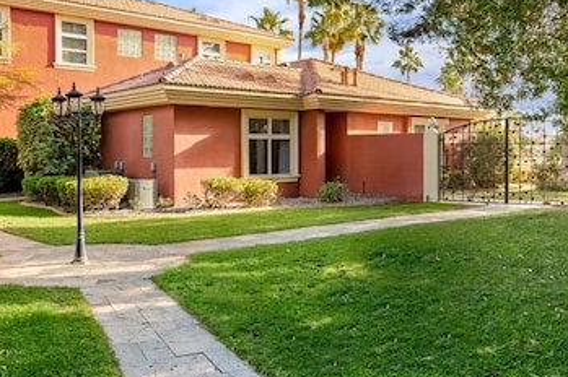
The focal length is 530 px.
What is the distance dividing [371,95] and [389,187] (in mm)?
3303

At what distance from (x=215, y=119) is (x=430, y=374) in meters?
11.5

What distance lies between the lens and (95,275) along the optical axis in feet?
23.1

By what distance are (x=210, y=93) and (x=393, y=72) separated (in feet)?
100

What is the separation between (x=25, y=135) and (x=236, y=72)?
7203 millimetres

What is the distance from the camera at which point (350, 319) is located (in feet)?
17.1

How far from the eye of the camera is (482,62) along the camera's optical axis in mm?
11235

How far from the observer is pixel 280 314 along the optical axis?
212 inches

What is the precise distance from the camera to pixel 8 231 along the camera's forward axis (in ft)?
34.1

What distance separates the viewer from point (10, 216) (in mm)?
12447

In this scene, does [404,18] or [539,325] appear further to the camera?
[404,18]

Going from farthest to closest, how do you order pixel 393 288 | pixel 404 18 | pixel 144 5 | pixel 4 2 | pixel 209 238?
pixel 144 5
pixel 4 2
pixel 404 18
pixel 209 238
pixel 393 288

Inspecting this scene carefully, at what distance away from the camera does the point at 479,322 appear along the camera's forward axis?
497 centimetres

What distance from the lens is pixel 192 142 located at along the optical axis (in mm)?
14248

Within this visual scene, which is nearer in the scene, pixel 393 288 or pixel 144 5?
pixel 393 288

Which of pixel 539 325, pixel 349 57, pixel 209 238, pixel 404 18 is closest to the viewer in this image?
pixel 539 325

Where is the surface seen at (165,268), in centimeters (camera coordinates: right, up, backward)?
(-168, -112, -743)

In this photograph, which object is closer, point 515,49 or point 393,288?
point 393,288

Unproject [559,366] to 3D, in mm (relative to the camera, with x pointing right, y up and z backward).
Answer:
(1927, -1251, -4070)

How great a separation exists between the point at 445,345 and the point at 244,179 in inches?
421

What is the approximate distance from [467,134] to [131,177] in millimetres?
11525

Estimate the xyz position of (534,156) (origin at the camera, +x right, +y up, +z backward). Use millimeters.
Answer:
(7287, 974, -16441)

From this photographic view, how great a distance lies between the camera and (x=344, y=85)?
1794 centimetres
